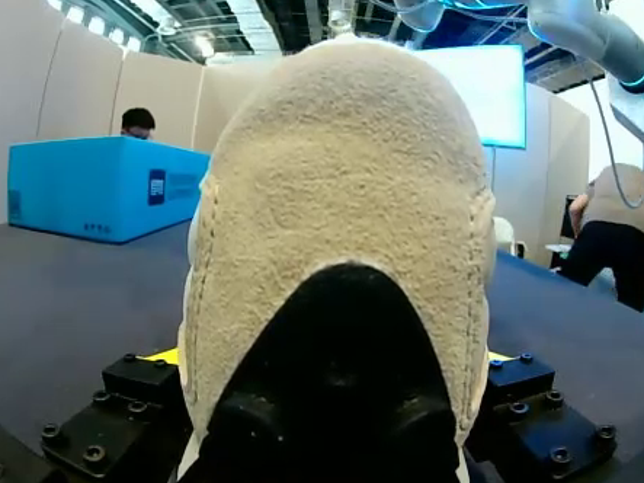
Query: Point (x=227, y=168) and point (x=288, y=31): which one is nearer to the camera?
1: point (x=288, y=31) 2: point (x=227, y=168)
Result: 2
Query: Depth of point (x=513, y=281) from the viewer?
1: 0.692 meters 2: 0.340 meters
Result: 2
Query: Please tell me whether point (x=439, y=95) or point (x=526, y=234) is farther from the camera.
1: point (x=526, y=234) 2: point (x=439, y=95)
Result: 1
Query: Is point (x=281, y=300) nearer the camera than point (x=160, y=163) is?
1: Yes 2: No
Result: 1
